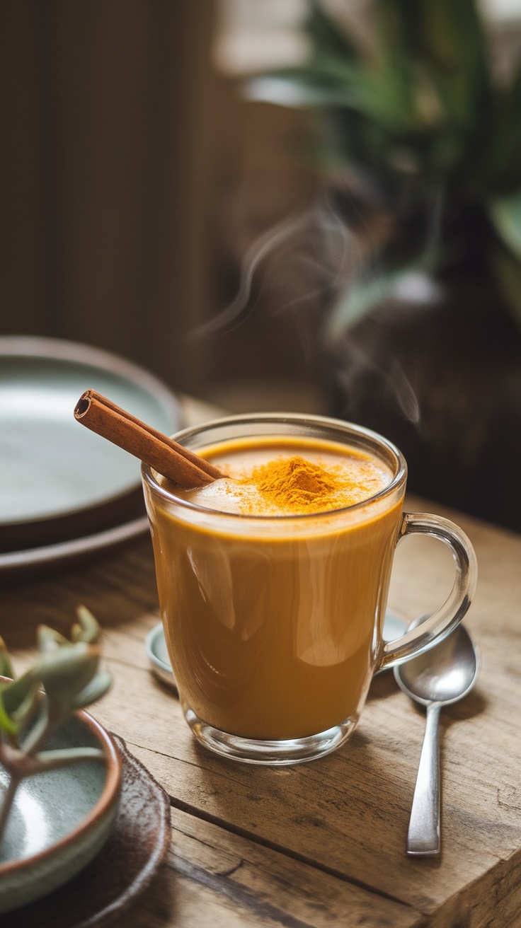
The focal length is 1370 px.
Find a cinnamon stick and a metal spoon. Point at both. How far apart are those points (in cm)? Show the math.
Cinnamon stick: pixel (143, 442), depth ≈ 42.5 cm
Metal spoon: pixel (434, 693), depth ≈ 46.0 cm
Gap across the image ≈ 12.7 cm
Depth gap = 46.0 − 42.5 = 3.5 cm
Distance = √(gap across the image² + depth gap²) = √(12.7² + 3.5²) = 13.2 cm
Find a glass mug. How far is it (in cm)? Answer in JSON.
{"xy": [287, 600], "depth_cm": 40.9}
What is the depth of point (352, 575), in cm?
41.6
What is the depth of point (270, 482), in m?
0.436
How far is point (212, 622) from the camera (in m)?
0.419
